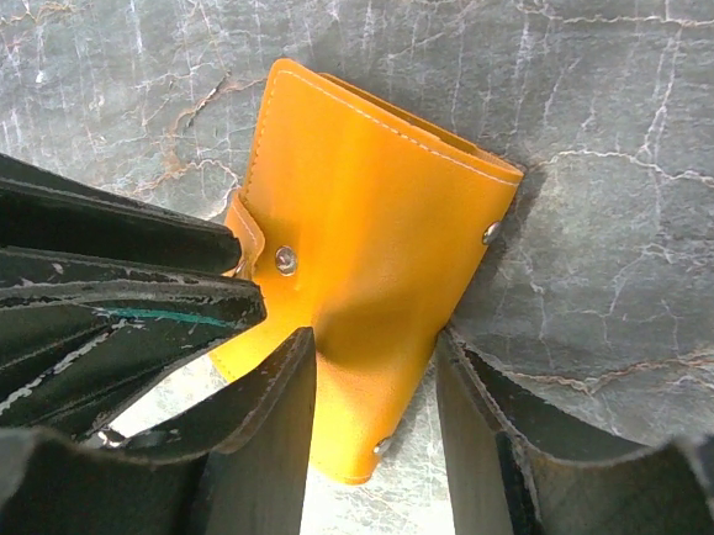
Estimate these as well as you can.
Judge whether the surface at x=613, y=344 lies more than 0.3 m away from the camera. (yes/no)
No.
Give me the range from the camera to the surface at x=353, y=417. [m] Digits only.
0.155
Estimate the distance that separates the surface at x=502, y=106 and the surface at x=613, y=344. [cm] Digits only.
6.5
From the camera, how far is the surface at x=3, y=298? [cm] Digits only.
9.7
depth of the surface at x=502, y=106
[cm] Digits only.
13.4
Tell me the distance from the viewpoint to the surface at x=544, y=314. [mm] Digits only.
134
